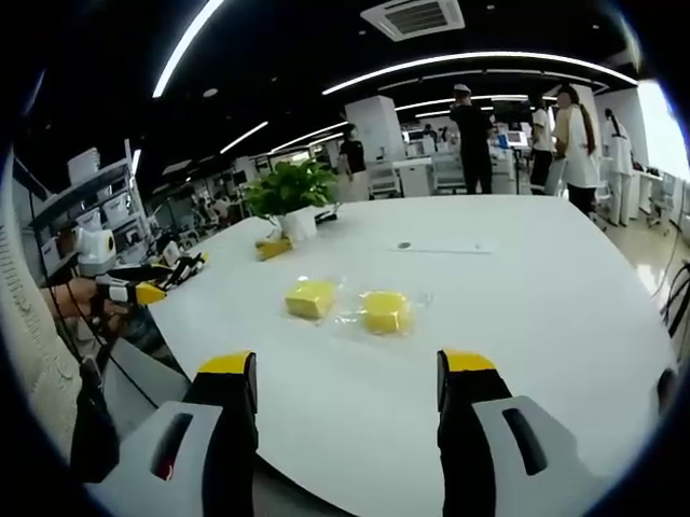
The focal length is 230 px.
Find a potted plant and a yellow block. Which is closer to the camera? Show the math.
Potted plant: pixel (284, 196), depth ≈ 73.4 cm
Yellow block: pixel (309, 301), depth ≈ 42.8 cm
Compare the depths: 42.8 < 73.4
Closer: yellow block
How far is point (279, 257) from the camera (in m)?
0.800
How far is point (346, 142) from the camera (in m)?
3.046
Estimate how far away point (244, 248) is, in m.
1.048
